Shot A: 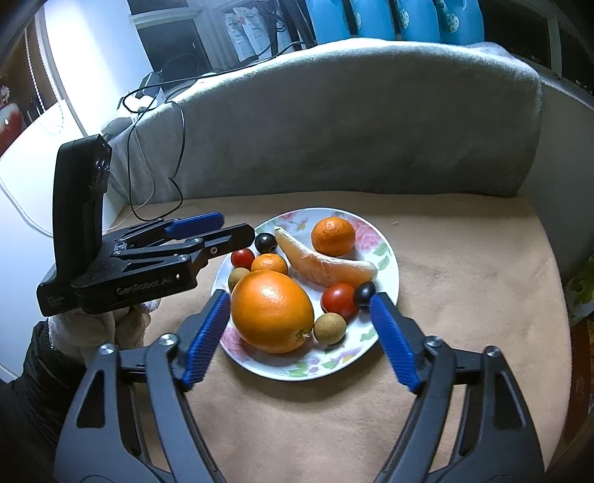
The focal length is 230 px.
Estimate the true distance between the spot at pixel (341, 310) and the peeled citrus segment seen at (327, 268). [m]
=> 0.040m.
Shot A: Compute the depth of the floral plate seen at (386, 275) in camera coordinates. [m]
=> 0.182m.
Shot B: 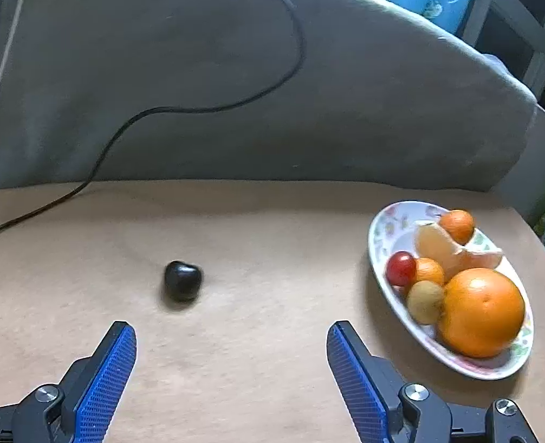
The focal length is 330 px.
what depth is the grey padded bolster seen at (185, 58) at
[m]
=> 0.209m.
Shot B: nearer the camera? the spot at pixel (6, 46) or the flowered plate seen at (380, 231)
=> The spot at pixel (6, 46).
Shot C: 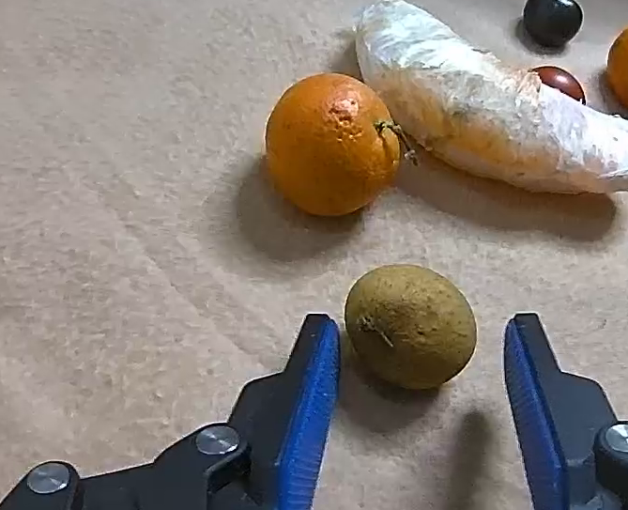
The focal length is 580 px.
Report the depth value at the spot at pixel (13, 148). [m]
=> 0.152m.
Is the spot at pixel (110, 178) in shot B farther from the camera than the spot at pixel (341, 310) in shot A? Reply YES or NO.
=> YES.
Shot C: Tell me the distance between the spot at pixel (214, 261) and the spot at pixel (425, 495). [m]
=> 0.075m.
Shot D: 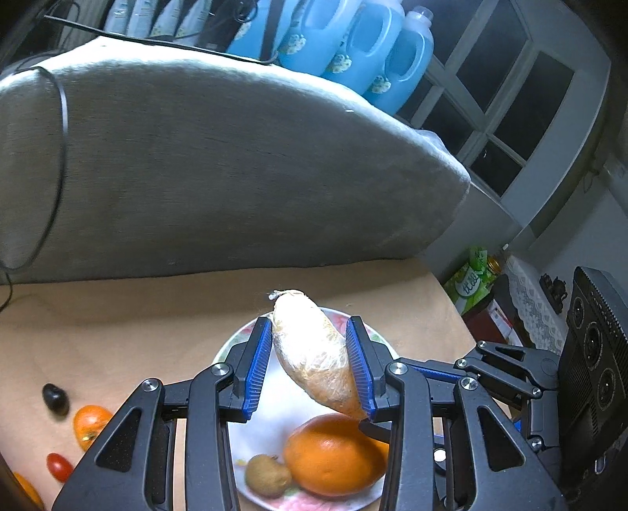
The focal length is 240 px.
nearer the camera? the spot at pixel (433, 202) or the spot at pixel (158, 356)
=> The spot at pixel (158, 356).
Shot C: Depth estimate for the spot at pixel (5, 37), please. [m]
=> 0.173m.
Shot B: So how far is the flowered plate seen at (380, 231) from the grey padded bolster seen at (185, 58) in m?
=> 0.196m.
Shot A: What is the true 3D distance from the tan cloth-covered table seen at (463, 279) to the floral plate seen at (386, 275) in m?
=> 0.087m.
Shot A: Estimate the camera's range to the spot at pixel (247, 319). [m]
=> 0.155m.
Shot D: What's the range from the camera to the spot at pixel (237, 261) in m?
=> 0.236m.
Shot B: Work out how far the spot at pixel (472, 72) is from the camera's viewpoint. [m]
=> 0.292m.
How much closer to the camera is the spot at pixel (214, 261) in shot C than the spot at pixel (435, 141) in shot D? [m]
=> 0.155m.
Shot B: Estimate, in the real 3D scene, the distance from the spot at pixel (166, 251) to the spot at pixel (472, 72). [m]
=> 0.356m.
